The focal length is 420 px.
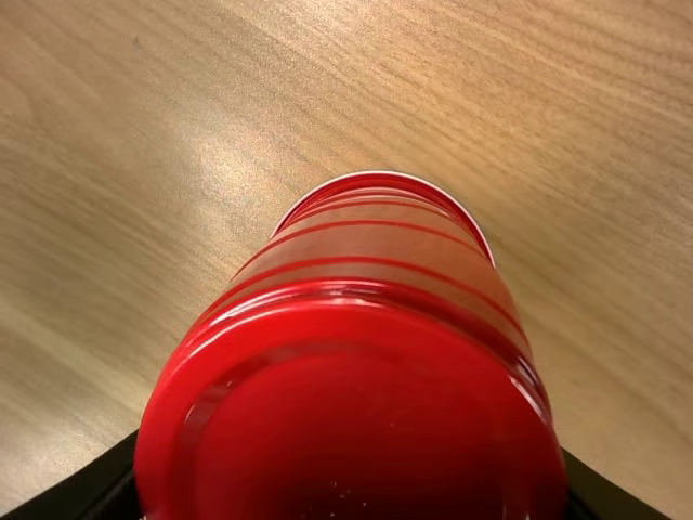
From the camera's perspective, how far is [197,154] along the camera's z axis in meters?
0.166

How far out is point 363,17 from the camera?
15.1 cm

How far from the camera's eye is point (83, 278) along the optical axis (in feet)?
0.594

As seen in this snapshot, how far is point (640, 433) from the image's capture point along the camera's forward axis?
0.167 metres

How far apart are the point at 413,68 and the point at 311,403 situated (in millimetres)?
133

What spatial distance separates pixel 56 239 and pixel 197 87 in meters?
0.090

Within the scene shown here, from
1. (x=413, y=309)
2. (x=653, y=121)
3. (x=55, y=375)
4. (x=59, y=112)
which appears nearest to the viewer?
(x=413, y=309)

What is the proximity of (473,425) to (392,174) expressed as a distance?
4.59 inches

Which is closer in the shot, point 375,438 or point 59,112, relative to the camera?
point 375,438

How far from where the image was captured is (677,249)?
153 mm

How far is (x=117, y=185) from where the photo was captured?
172 millimetres

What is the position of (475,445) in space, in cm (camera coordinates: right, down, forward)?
(1.9, 2.5, 5.7)

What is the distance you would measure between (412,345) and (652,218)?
14.6 cm

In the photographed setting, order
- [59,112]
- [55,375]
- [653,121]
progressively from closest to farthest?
[653,121]
[59,112]
[55,375]

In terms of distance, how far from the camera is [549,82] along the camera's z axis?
148mm

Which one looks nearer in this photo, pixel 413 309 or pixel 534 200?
pixel 413 309

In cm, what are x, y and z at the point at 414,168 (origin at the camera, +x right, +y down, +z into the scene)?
(2.8, -3.5, 15.8)

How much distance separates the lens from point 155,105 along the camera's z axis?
165 millimetres

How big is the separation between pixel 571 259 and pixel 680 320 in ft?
0.156

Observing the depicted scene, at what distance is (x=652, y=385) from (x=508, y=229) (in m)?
0.085

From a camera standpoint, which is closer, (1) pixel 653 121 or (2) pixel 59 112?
(1) pixel 653 121

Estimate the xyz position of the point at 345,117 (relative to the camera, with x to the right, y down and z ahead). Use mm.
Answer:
(2, -54, 158)

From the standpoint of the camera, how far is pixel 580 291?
160 millimetres
